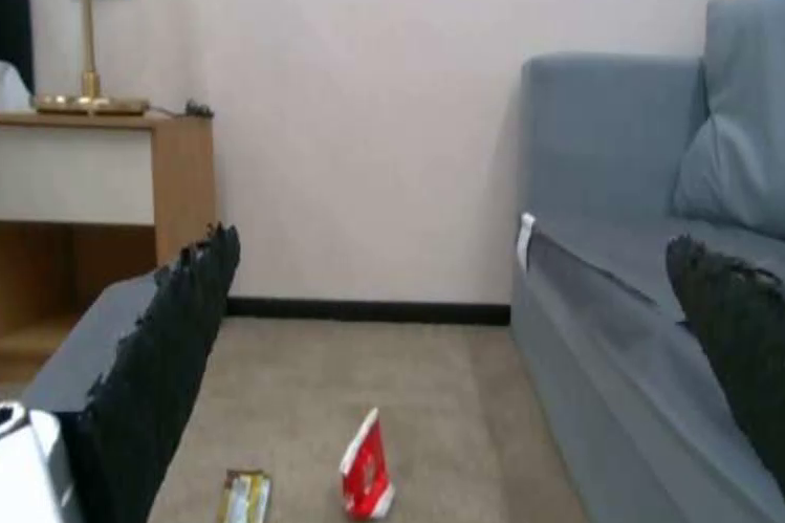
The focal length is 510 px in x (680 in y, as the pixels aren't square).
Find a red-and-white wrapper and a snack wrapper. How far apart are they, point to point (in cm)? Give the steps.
Red-and-white wrapper: pixel (366, 470), depth ≈ 80.9 cm
Snack wrapper: pixel (247, 507), depth ≈ 77.4 cm
Offset across the image ≈ 18.1 cm
Depth offset = 80.9 - 77.4 = 3.5 cm
Total distance = sqrt(offset across the image^2 + depth offset^2) = sqrt(18.1^2 + 3.5^2) = 18.4 cm
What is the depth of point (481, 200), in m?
1.444
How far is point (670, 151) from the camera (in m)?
1.233
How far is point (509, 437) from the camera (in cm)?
101.0
